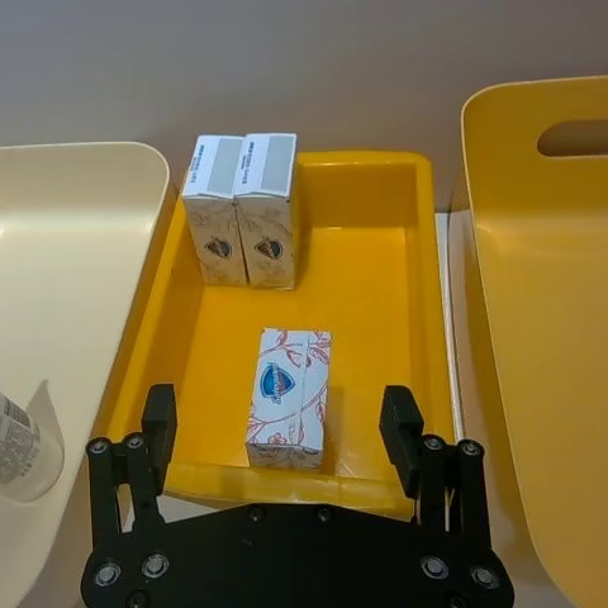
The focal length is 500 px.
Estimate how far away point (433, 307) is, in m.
0.284
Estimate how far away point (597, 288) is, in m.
0.354
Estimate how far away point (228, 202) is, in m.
0.316
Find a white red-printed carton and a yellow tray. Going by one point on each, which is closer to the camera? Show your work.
White red-printed carton: at (290, 389), depth ≈ 23.3 cm
Yellow tray: at (366, 290), depth ≈ 37.8 cm
Depths: 23.3 < 37.8
Answer: white red-printed carton
